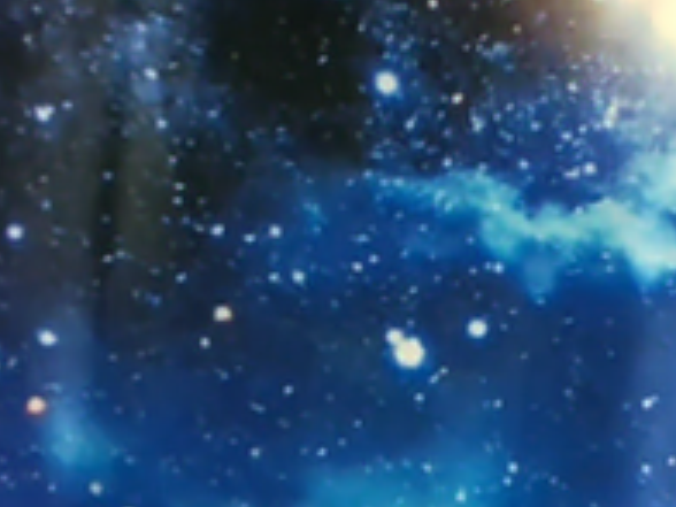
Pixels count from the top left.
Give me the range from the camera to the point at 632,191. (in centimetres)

Its depth is about 39.6 centimetres.

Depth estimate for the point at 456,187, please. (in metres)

I'd say 0.398 metres.

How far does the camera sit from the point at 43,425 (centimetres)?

Close to 39.5 centimetres.

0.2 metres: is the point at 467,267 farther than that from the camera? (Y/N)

Y

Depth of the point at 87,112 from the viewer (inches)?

About 15.8 inches.

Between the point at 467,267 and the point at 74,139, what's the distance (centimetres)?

approx 10.4 centimetres

